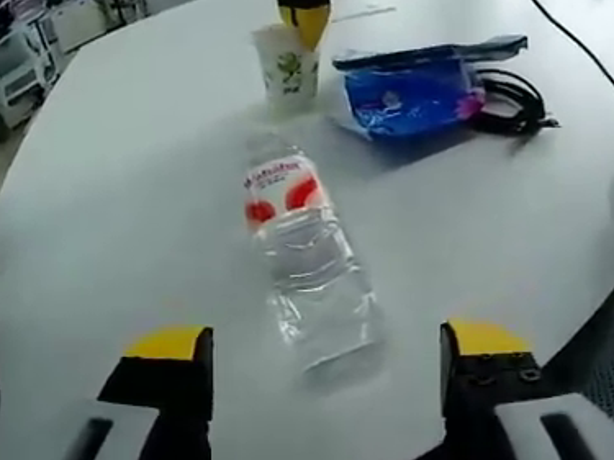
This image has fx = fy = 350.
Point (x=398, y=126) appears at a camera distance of 263 millimetres.
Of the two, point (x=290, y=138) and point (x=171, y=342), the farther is point (x=290, y=138).
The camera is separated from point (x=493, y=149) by 266 millimetres.
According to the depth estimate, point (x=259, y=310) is 211 millimetres from the camera.
